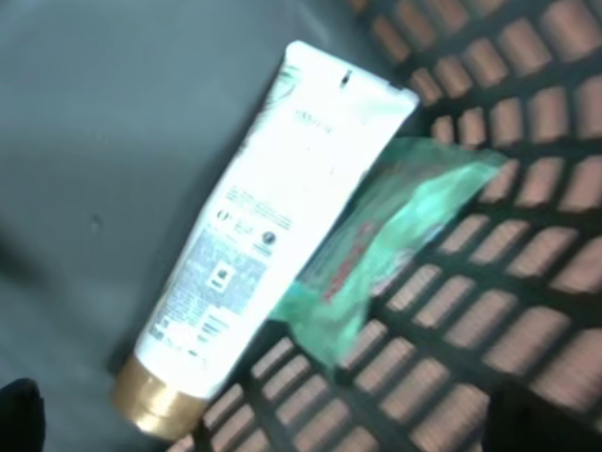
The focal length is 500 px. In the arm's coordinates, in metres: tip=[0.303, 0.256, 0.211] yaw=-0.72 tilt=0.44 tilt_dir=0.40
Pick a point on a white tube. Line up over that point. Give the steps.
White tube: pixel (334, 114)
Going straight down, the gripper lands at: (192, 277)
Error right in the picture ≈ 0.073 m
Error up in the picture ≈ 0.083 m
Picture right, in the arm's axes = (cos(yaw), sin(yaw)) = (cos(-0.72), sin(-0.72)) = (0.752, -0.659)
Picture up, in the arm's axes = (-sin(yaw), cos(yaw)) = (0.659, 0.752)
Move = error right · picture right + error up · picture up = 0.073 · (0.752, -0.659) + 0.083 · (0.659, 0.752) = (0.110, 0.014) m
Goal = tip + move = (0.303, 0.256) + (0.110, 0.014) = (0.413, 0.270) m
Distance to move = √(0.110² + 0.014²) = 0.111 m
Lined up before the move (within 0.02 m)? 0.111 ≥ 0.02, so no
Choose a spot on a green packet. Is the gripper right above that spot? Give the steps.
Green packet: pixel (426, 176)
Going straight down, the gripper lands at: (192, 277)
Error right in the picture ≈ 0.110 m
Error up in the picture ≈ 0.050 m
Picture right, in the arm's axes = (cos(yaw), sin(yaw)) = (cos(-0.72), sin(-0.72)) = (0.752, -0.659)
Picture up, in the arm's axes = (-sin(yaw), cos(yaw)) = (0.659, 0.752)
Move = error right · picture right + error up · picture up = 0.110 · (0.752, -0.659) + 0.050 · (0.659, 0.752) = (0.116, -0.035) m
Goal = tip + move = (0.303, 0.256) + (0.116, -0.035) = (0.419, 0.221) m
Distance to move = √(0.116² + (-0.035)²) = 0.121 m
Lined up (within 0.02 m)? 0.121 ≥ 0.02, so no
